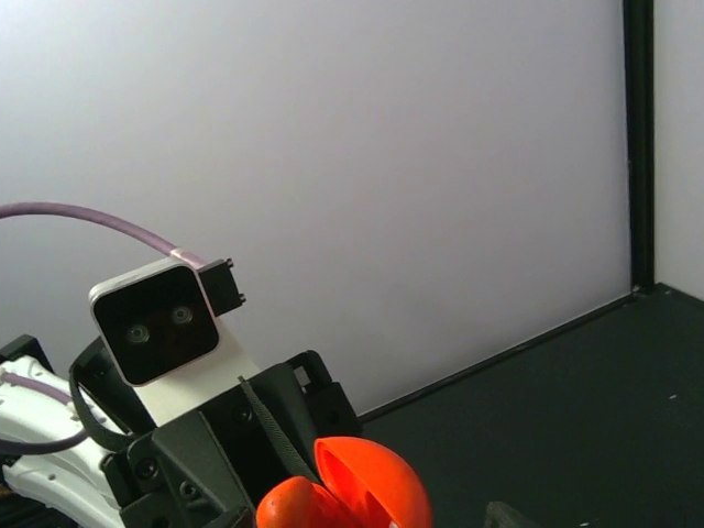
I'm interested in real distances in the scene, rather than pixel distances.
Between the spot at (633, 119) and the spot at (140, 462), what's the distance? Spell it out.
Eighty-one centimetres
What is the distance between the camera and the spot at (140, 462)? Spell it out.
Seventeen centimetres
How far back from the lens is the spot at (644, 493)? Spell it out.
Fifty centimetres
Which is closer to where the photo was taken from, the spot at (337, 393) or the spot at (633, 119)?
The spot at (337, 393)
